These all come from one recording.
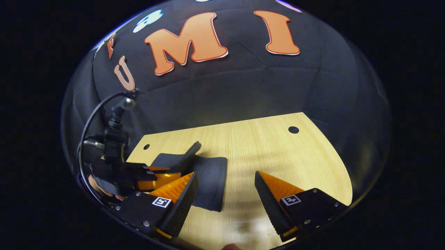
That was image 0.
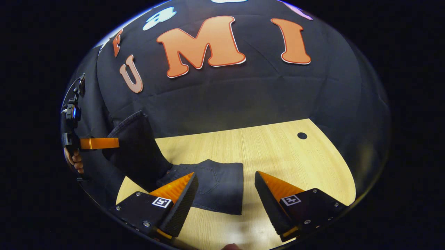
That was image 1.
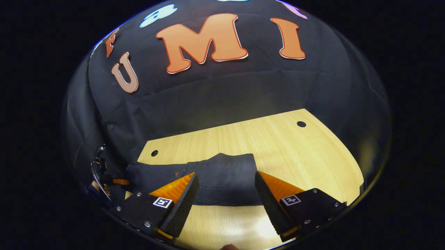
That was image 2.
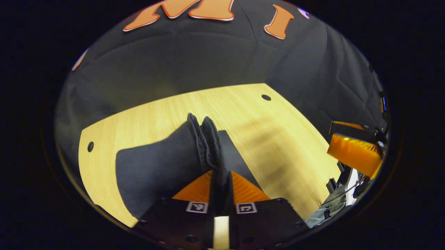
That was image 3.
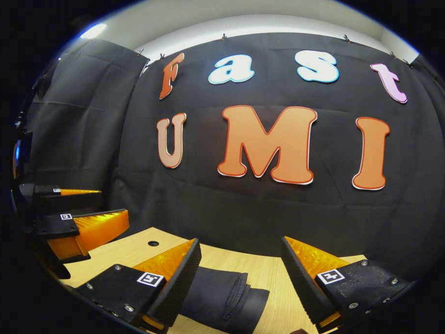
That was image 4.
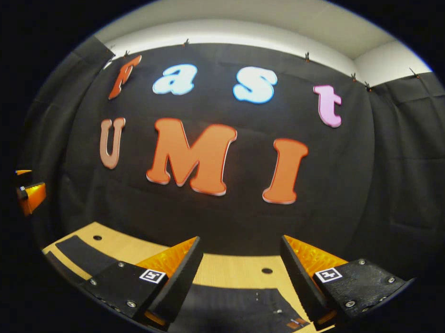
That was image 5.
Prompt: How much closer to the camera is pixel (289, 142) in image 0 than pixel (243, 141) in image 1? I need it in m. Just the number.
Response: 0.137

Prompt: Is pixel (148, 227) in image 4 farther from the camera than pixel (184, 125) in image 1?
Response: yes

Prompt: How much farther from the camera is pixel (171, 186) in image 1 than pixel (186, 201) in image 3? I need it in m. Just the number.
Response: 0.035

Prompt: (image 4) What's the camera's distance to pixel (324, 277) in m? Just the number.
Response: 0.054

